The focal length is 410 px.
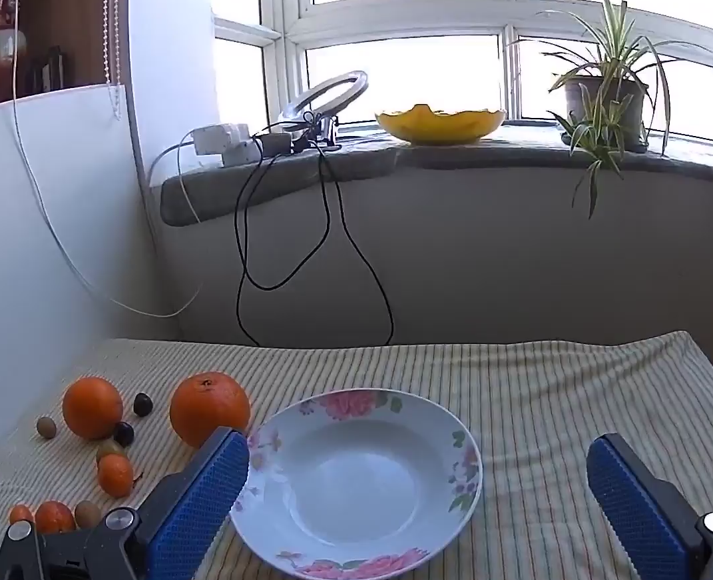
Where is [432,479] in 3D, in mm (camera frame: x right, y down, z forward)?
(51, 133, 264)

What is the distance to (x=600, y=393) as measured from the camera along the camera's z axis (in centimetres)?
32.1

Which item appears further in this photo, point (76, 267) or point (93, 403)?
point (76, 267)

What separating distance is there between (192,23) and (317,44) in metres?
0.567

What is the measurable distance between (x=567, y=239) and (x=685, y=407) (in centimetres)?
32.0

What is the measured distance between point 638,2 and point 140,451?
1669 mm

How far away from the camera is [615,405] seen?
30.3cm

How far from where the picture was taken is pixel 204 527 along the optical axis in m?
0.081

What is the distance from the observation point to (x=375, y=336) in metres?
0.668

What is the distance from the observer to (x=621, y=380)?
32.6 cm

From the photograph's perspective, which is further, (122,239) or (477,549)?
(122,239)

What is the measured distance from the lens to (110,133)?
1.876 ft

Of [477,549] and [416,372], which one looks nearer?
[477,549]

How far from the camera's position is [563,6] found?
36.87 inches

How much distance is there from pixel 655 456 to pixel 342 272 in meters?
0.492

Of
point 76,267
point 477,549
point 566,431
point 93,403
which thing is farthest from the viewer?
point 76,267

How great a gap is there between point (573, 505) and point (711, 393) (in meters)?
0.196

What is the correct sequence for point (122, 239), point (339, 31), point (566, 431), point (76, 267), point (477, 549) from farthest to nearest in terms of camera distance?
point (339, 31) → point (122, 239) → point (76, 267) → point (566, 431) → point (477, 549)

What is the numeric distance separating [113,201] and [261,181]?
27.1 cm

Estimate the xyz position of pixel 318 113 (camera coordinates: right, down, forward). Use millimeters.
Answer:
(-82, -344, 750)

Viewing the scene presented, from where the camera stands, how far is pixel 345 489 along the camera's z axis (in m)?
0.277

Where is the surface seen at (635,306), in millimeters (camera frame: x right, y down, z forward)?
(439, 20, 543)

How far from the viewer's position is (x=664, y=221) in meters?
0.478
